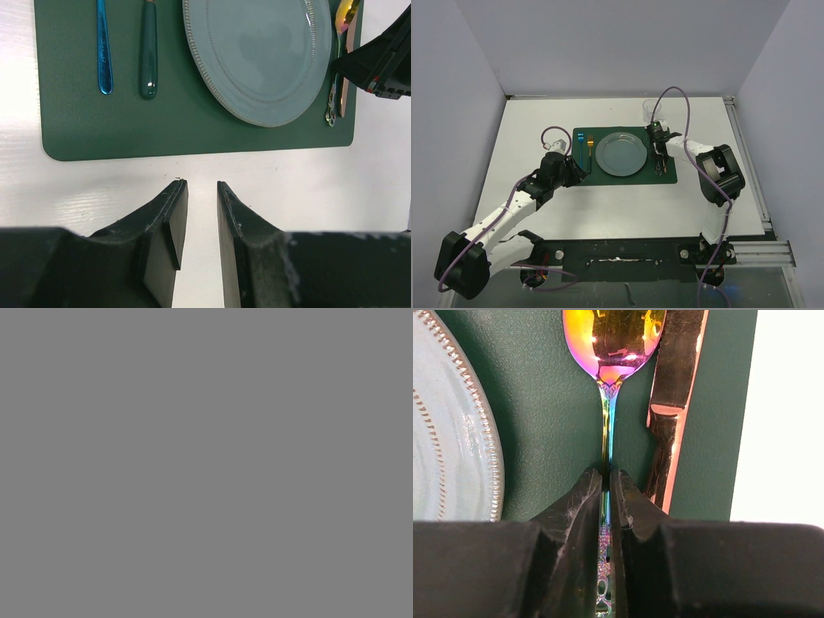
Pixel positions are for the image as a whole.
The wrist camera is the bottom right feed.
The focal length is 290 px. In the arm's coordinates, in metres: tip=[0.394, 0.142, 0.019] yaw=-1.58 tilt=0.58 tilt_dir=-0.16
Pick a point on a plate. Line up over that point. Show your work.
Plate: pixel (420, 426)
Spot straight below the gripper: (605, 474)
Error right in the image ≈ -0.083 m
Error up in the image ≈ 0.029 m
Image right, in the arm's axes = (cos(yaw), sin(yaw)) = (cos(-1.58), sin(-1.58)) = (-0.009, -1.000)
Image up, in the arm's axes = (-sin(yaw), cos(yaw)) = (1.000, -0.009)
Move = error right · image right + error up · image up = -0.083 · (-0.009, -1.000) + 0.029 · (1.000, -0.009) = (0.030, 0.083) m
New position = tip + move = (0.394, 0.142) + (0.030, 0.083) = (0.424, 0.225) m
Distance to move = √(0.030² + 0.083²) = 0.088 m
Lined up before moving (within 0.02 m)? 0.088 ≥ 0.02, so no
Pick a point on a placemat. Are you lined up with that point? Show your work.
Placemat: pixel (538, 411)
Spot straight below the gripper: (605, 474)
Error right in the image ≈ -0.032 m
Error up in the image ≈ 0.033 m
Image right, in the arm's axes = (cos(yaw), sin(yaw)) = (cos(-1.58), sin(-1.58)) = (-0.009, -1.000)
Image up, in the arm's axes = (-sin(yaw), cos(yaw)) = (1.000, -0.009)
Move = error right · image right + error up · image up = -0.032 · (-0.009, -1.000) + 0.033 · (1.000, -0.009) = (0.033, 0.032) m
New position = tip + move = (0.394, 0.142) + (0.033, 0.032) = (0.427, 0.174) m
Distance to move = √(0.033² + 0.032²) = 0.046 m
Lined up (within 0.02 m)? 0.046 ≥ 0.02, so no
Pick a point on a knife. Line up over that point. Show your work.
Knife: pixel (679, 359)
Spot straight below the gripper: (605, 474)
Error right in the image ≈ 0.034 m
Error up in the image ≈ 0.057 m
Image right, in the arm's axes = (cos(yaw), sin(yaw)) = (cos(-1.58), sin(-1.58)) = (-0.009, -1.000)
Image up, in the arm's axes = (-sin(yaw), cos(yaw)) = (1.000, -0.009)
Move = error right · image right + error up · image up = 0.034 · (-0.009, -1.000) + 0.057 · (1.000, -0.009) = (0.057, -0.035) m
New position = tip + move = (0.394, 0.142) + (0.057, -0.035) = (0.451, 0.107) m
Distance to move = √(0.057² + (-0.035)²) = 0.067 m
Lined up before moving (within 0.02 m)? 0.067 ≥ 0.02, so no
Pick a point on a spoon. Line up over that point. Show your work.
Spoon: pixel (613, 315)
Spot straight below the gripper: (605, 474)
Error right in the image ≈ 0.001 m
Error up in the image ≈ 0.075 m
Image right, in the arm's axes = (cos(yaw), sin(yaw)) = (cos(-1.58), sin(-1.58)) = (-0.009, -1.000)
Image up, in the arm's axes = (-sin(yaw), cos(yaw)) = (1.000, -0.009)
Move = error right · image right + error up · image up = 0.001 · (-0.009, -1.000) + 0.075 · (1.000, -0.009) = (0.075, -0.002) m
New position = tip + move = (0.394, 0.142) + (0.075, -0.002) = (0.469, 0.140) m
Distance to move = √(0.075² + (-0.002)²) = 0.075 m
Lined up before moving (within 0.02 m)? 0.075 ≥ 0.02, so no
